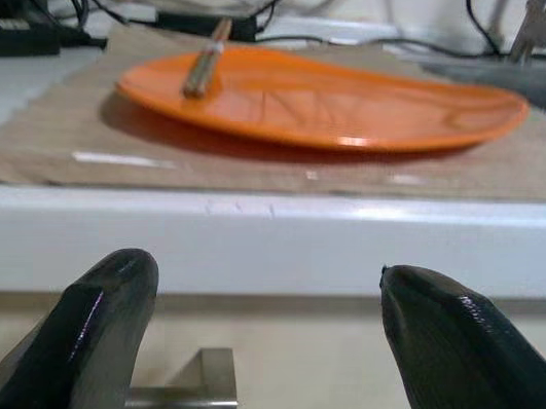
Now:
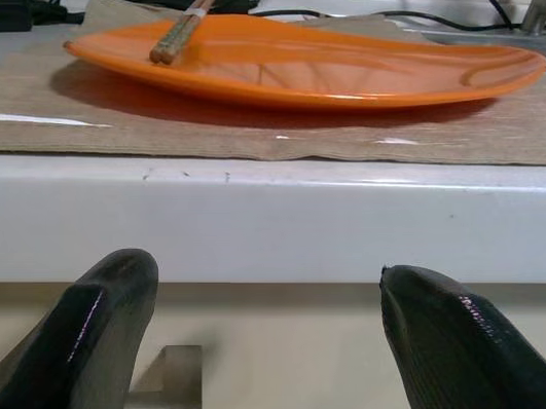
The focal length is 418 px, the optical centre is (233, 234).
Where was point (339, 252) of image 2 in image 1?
[358, 269]
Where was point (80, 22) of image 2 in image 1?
[102, 46]
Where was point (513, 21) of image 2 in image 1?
[502, 50]
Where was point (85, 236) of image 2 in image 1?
[153, 255]
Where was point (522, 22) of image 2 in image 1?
[510, 52]
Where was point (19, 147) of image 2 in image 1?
[100, 181]
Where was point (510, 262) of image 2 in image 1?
[497, 279]
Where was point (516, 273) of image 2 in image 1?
[502, 289]
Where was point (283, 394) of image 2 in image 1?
[301, 392]
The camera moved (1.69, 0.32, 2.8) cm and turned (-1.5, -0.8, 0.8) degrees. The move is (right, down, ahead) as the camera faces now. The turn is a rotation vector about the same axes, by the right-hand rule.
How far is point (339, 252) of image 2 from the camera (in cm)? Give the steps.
Match in image 1: (358, 269)
Lens distortion: small
Without the rotation = (358, 269) rotated by (1.5, 0.8, -0.8) degrees = (365, 256)
Disparity in x = 365 - 339 = 26 px
Pixels from centre = 365 - 233 = 132 px
Depth = (focal length * move right - pixels from centre * move ahead) / disparity = (418 * 1.69 - 132 * 2.8) / 26 = (706.42 - 369.6) / 26 = 336.82 / 26 = 13.0 cm
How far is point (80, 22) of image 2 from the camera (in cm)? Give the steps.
Match in image 1: (102, 46)
Lens distortion: small
Without the rotation = (102, 46) rotated by (1.5, 0.8, -0.8) degrees = (104, 35)
Disparity in x = 104 - 80 = 24 px
Pixels from centre = 104 - 233 = -129 px
Depth = (focal length * move right - pixels from centre * move ahead) / disparity = (418 * 1.69 - (-129) * 2.8) / 24 = (706.42 - (-361.2)) / 24 = 1067.62 / 24 = 44.5 cm
